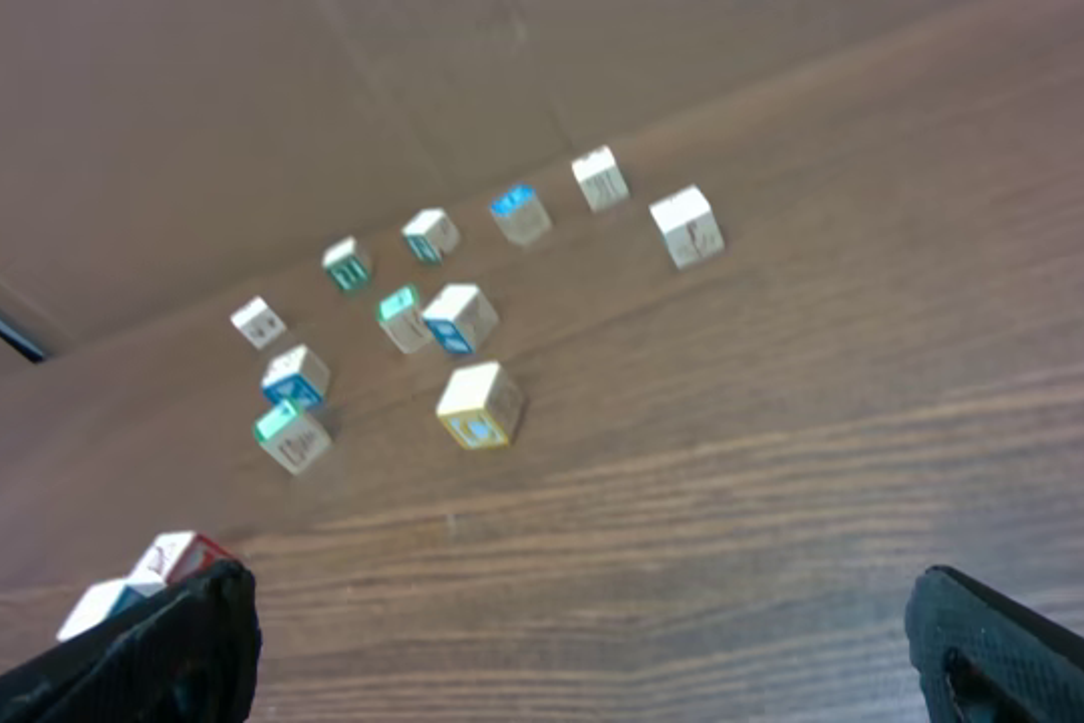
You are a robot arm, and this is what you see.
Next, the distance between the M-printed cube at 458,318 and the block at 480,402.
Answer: Approx. 0.096 m.
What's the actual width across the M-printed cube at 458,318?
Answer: Approx. 0.041 m.
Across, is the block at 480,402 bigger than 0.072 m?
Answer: No.
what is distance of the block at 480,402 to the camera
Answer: Approx. 0.319 m.
